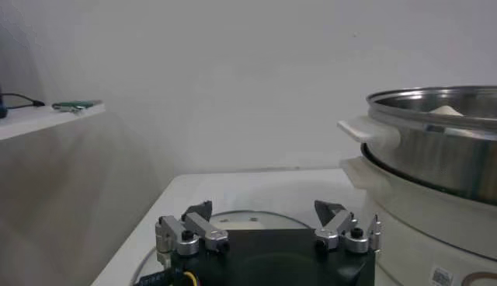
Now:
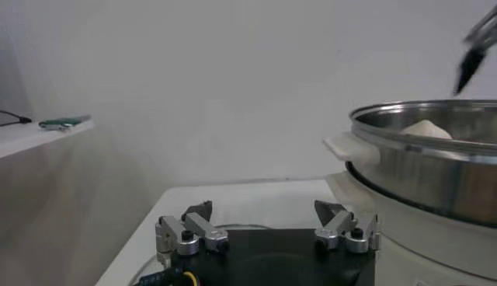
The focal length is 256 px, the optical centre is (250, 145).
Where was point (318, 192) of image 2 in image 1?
[329, 181]
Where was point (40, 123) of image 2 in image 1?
[54, 105]
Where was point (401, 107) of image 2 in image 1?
[421, 93]
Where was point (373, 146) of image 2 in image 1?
[393, 127]
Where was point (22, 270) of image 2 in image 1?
[36, 252]
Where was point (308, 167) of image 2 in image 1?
[319, 157]
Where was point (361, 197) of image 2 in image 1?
[377, 181]
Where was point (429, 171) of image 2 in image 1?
[453, 151]
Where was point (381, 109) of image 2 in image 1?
[400, 94]
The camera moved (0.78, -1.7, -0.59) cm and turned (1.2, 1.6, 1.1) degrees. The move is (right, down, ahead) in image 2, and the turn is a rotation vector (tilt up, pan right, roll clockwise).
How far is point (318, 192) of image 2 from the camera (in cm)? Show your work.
Same point in image 1: (329, 181)
Lens distortion: small
With the camera's turn undone = (329, 181) rotated by (-1.2, -1.6, -1.1) degrees = (322, 185)
Parallax in y = 185 − 192 = -7 px, too small to triangulate
Depth by eye ≈ 61.5 cm
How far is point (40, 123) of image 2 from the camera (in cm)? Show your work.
Same point in image 1: (54, 105)
Lens distortion: small
With the camera's turn undone = (54, 105) rotated by (-1.2, -1.6, -1.1) degrees = (42, 114)
Parallax in y = 114 − 123 = -9 px, too small to triangulate
Depth by eye ≈ 47.5 cm
